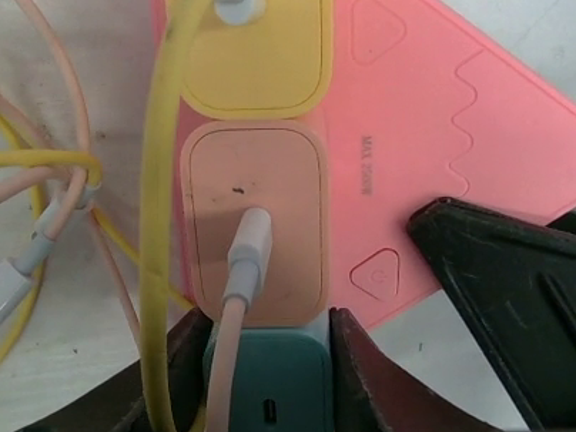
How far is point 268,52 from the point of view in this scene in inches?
3.60

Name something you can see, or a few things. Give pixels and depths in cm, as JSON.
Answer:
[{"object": "yellow plug", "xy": [263, 63], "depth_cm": 9.2}, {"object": "peach plug", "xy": [260, 213], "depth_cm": 10.0}, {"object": "pink triangular socket block", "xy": [465, 121], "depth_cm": 13.5}, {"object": "teal plug", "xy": [270, 412], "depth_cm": 11.8}]

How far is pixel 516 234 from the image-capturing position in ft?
0.45

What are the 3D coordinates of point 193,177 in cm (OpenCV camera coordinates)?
(-1.7, -0.7, 10.1)

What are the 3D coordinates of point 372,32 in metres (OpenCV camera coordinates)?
(0.019, -0.042, 0.127)

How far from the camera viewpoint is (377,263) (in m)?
0.15

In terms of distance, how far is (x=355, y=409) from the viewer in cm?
8.8

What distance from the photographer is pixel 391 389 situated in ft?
0.29

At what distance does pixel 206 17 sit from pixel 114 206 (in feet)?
0.30

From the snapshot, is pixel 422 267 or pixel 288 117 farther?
pixel 422 267

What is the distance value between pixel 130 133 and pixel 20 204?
36 millimetres

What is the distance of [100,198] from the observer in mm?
165

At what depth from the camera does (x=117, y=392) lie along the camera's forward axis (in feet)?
0.30

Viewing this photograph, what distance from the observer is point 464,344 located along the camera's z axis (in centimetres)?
27.0

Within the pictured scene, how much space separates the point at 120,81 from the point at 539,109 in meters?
0.11

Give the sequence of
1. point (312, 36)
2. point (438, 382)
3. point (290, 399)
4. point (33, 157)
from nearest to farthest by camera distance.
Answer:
point (312, 36), point (290, 399), point (33, 157), point (438, 382)

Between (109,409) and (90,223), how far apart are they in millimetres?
92

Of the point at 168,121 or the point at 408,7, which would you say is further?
the point at 408,7
